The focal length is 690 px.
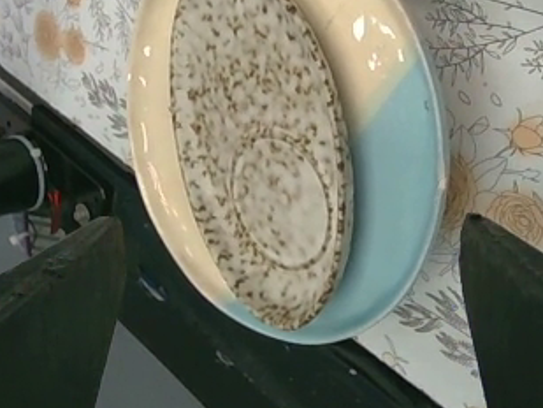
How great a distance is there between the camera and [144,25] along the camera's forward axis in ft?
1.221

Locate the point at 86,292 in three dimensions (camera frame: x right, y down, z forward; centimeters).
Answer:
(-3.3, 1.6, 12.7)

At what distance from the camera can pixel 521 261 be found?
113mm

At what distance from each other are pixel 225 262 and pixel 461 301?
11.7 cm

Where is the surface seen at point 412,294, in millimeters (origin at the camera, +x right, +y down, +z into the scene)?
(72, 45, 354)

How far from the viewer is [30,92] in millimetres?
584

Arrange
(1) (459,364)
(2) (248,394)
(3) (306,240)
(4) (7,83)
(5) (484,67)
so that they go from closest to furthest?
(5) (484,67), (3) (306,240), (1) (459,364), (2) (248,394), (4) (7,83)

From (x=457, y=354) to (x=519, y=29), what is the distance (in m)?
0.160

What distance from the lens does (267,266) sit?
345 millimetres

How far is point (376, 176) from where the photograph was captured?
291 mm

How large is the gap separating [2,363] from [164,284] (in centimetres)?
42.4

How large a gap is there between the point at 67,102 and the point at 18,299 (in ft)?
1.558

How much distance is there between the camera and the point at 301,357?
429 millimetres

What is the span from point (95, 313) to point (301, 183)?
0.627 ft

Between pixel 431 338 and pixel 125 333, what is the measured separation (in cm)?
29.4

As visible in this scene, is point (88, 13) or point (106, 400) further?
point (106, 400)

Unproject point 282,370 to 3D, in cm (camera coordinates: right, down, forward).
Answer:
(0.7, 10.3, 44.3)

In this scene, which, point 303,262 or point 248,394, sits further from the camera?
point 248,394

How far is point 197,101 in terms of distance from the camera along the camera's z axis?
1.158 feet

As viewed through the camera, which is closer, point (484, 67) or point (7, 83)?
point (484, 67)

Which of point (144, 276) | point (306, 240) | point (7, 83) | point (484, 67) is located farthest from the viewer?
point (7, 83)

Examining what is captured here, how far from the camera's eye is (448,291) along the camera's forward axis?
1.108 ft

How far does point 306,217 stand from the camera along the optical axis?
0.318m
